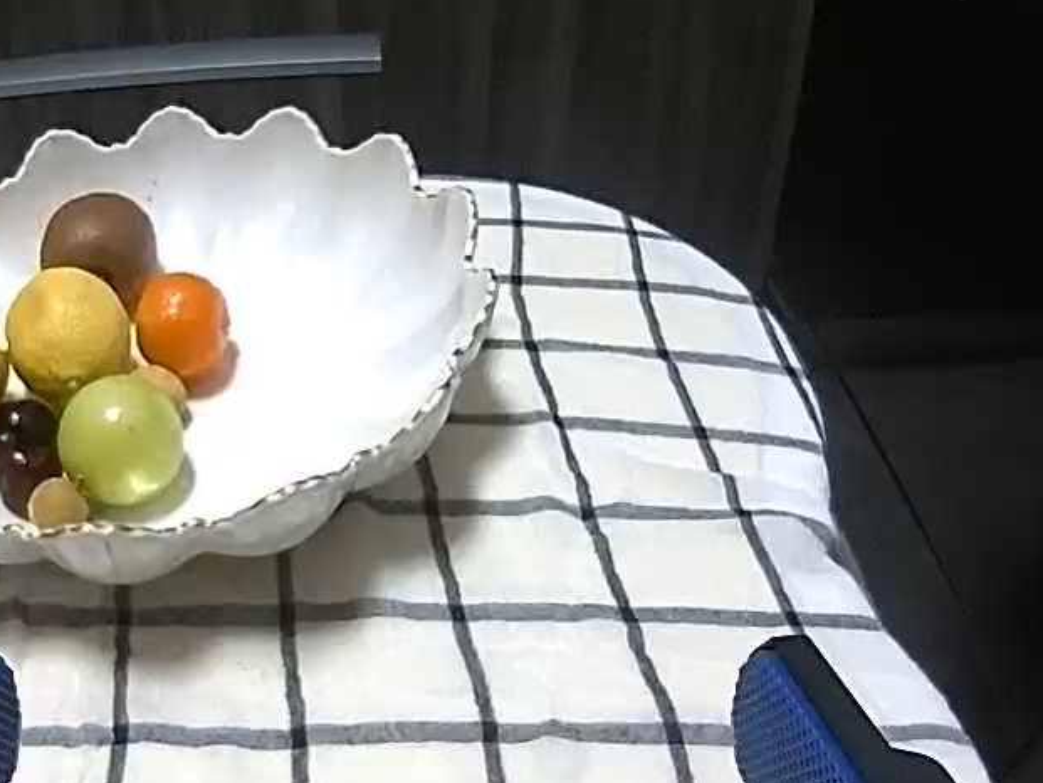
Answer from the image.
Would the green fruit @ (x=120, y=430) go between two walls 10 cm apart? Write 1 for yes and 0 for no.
1

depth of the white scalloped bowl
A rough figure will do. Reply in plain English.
It's 48 cm away.

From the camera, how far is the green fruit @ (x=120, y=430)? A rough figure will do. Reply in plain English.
About 37 cm from the camera.

